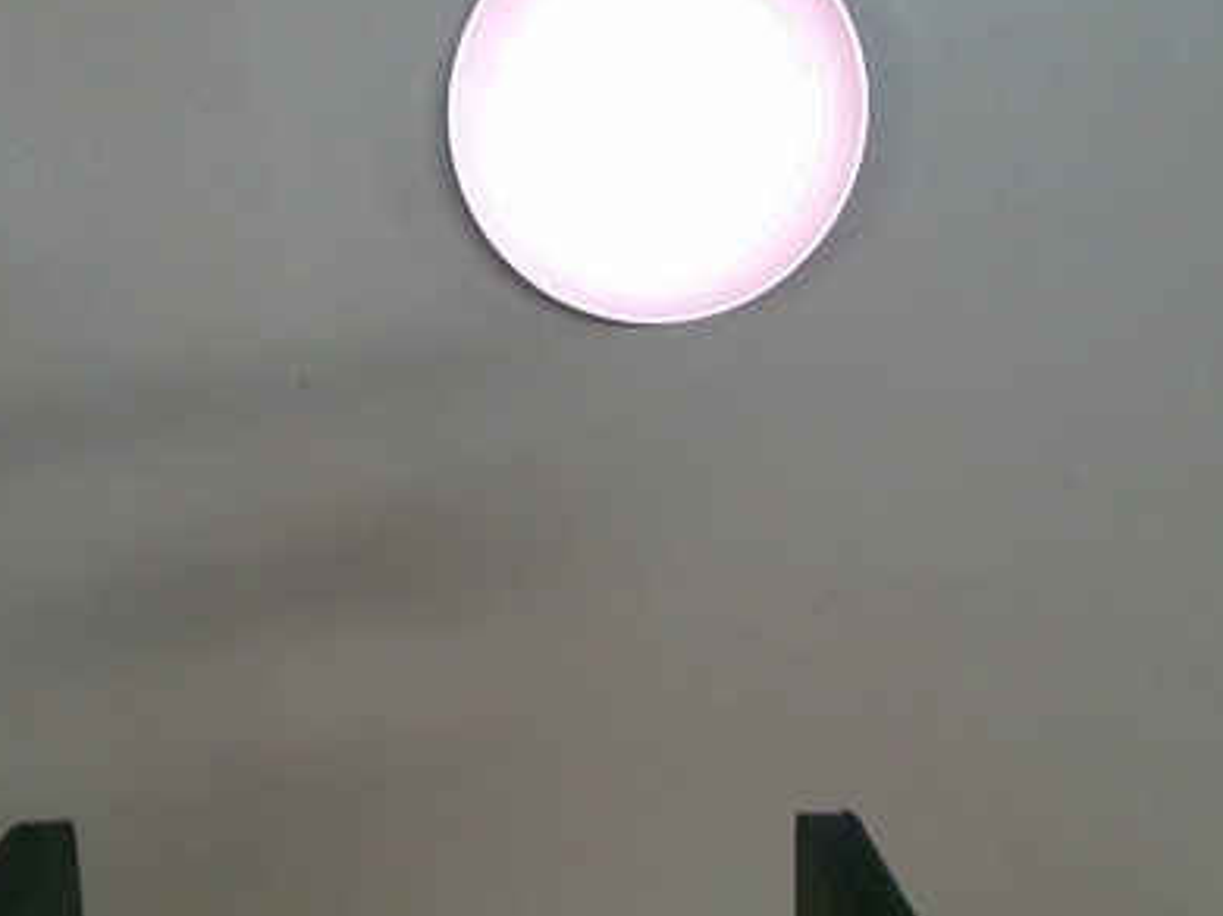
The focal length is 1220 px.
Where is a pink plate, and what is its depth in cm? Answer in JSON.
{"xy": [660, 73], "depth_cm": 58.2}
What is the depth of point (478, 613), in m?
0.646
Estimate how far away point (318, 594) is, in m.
0.645
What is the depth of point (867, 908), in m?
0.123
